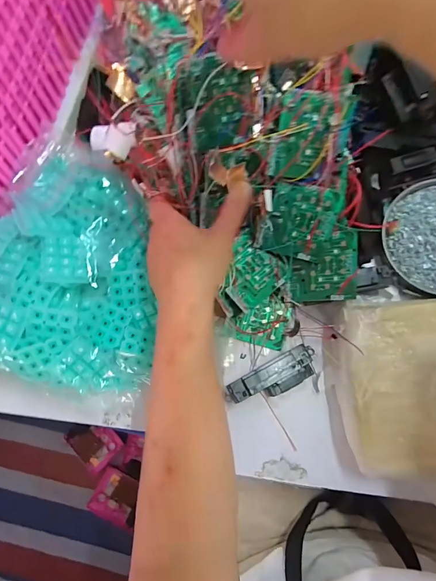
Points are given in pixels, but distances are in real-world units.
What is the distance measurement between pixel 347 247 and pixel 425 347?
13.0cm

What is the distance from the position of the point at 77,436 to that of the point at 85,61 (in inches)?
36.14

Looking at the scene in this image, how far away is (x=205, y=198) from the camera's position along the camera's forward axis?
364 millimetres

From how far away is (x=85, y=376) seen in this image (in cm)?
35.5

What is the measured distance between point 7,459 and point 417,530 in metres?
1.072

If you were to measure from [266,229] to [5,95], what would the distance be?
32.1 cm

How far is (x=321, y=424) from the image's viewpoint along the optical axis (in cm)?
39.0

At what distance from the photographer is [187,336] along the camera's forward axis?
27.4cm

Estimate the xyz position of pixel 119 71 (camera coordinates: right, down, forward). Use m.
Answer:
(-0.113, -0.241, 0.420)

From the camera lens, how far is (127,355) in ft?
1.215

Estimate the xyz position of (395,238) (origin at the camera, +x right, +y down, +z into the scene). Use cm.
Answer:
(20.0, -5.5, 43.3)

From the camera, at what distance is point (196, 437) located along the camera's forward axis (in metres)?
0.263

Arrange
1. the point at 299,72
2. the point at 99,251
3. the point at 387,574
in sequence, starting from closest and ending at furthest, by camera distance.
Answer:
the point at 387,574 < the point at 299,72 < the point at 99,251

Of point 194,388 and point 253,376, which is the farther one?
point 253,376

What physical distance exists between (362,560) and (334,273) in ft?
1.036

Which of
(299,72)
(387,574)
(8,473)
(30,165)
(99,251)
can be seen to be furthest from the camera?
(8,473)

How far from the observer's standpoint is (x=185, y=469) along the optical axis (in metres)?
0.251

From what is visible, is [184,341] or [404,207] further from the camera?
[404,207]

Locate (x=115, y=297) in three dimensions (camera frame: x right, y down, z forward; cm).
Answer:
(-12.1, 1.0, 39.9)

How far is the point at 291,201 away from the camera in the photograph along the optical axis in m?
0.390

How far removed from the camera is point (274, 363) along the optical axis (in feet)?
1.228

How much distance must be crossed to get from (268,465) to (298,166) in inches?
12.68

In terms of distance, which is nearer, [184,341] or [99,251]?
[184,341]
